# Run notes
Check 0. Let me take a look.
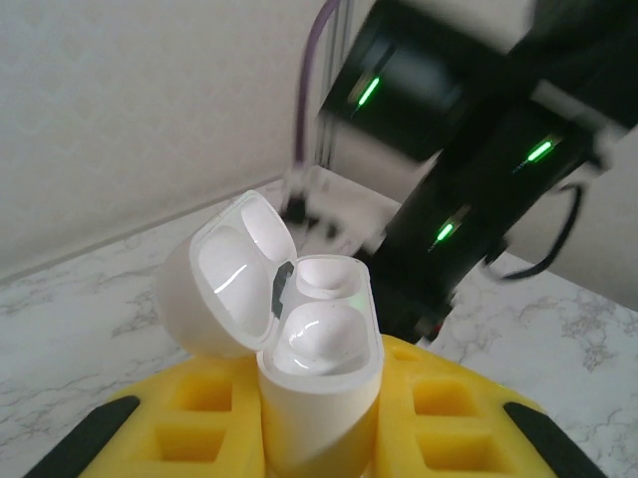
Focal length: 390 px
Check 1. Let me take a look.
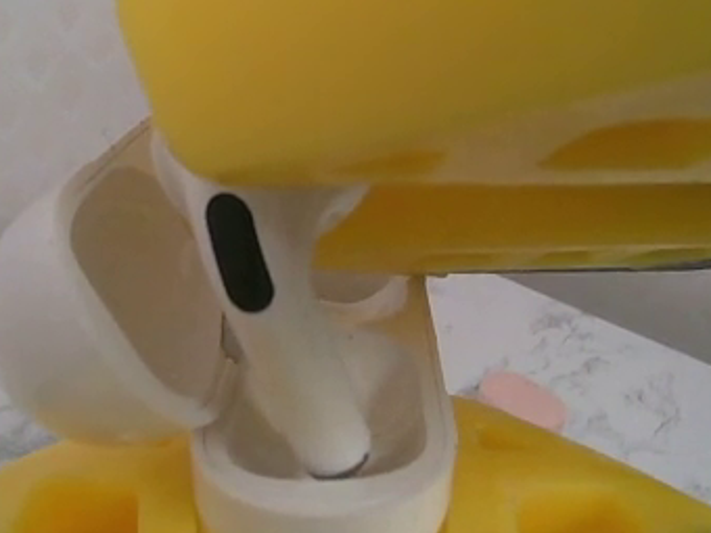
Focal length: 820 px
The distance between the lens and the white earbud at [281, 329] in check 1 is 6.0 cm.
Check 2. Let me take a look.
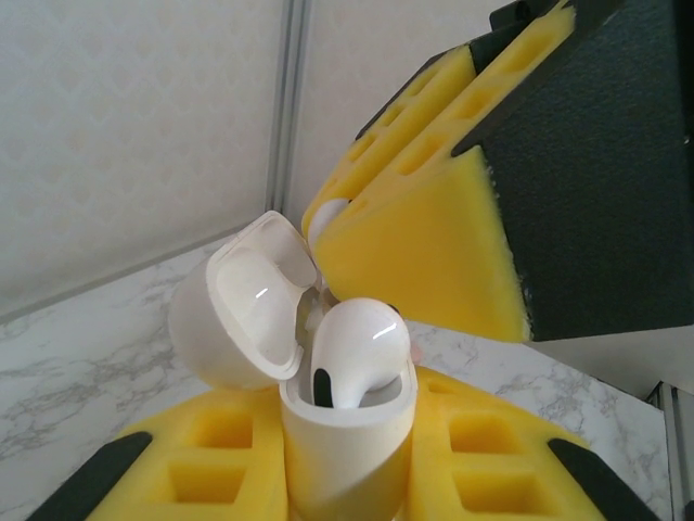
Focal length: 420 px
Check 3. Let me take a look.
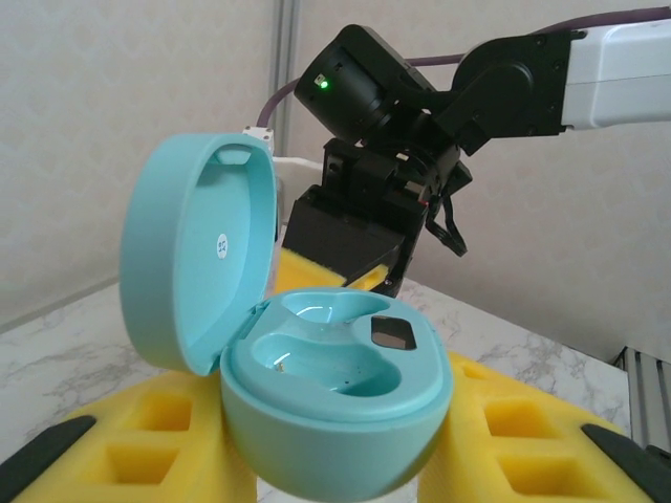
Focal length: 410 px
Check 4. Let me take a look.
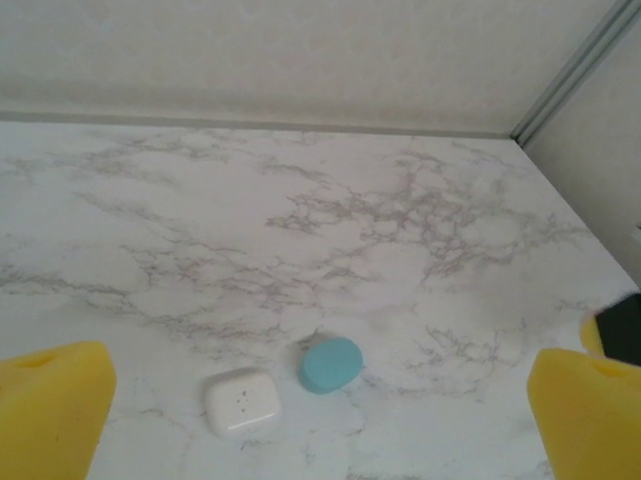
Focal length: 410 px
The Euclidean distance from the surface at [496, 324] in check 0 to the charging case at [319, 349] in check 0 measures 52.4 cm.
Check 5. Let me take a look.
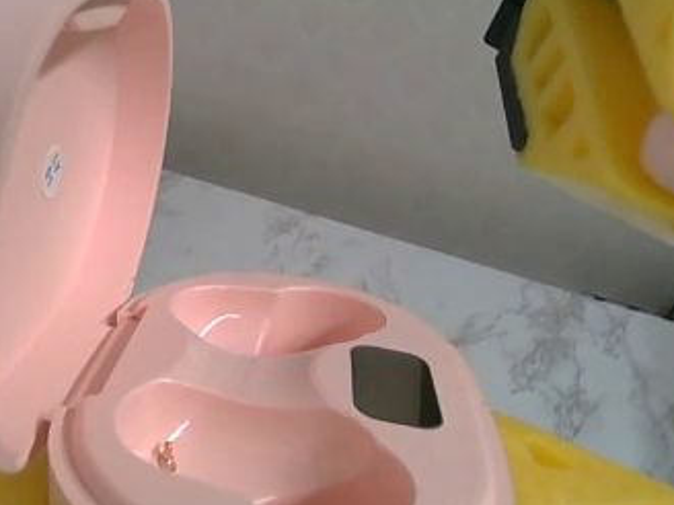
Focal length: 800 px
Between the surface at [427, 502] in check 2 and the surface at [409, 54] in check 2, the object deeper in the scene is the surface at [409, 54] in check 2.
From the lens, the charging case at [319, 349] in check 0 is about 6.9 cm away.
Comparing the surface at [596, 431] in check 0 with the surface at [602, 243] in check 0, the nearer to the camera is the surface at [596, 431] in check 0.
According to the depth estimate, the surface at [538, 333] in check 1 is 66.1 cm from the camera.
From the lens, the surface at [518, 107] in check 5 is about 16.1 cm away.
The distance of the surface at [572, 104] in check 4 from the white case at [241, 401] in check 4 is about 79.1 cm.
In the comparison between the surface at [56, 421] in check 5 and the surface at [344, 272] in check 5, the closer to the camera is the surface at [56, 421] in check 5.
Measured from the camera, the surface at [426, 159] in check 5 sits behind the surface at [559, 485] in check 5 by 67.2 cm.
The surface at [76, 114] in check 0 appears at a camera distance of 49.6 cm.
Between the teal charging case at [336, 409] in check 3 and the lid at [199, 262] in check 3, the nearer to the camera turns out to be the teal charging case.
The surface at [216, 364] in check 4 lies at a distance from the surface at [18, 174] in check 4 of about 28.4 cm.
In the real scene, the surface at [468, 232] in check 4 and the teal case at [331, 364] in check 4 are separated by 31.9 cm, point to point.
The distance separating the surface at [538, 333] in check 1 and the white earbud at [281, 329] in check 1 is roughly 62.1 cm.
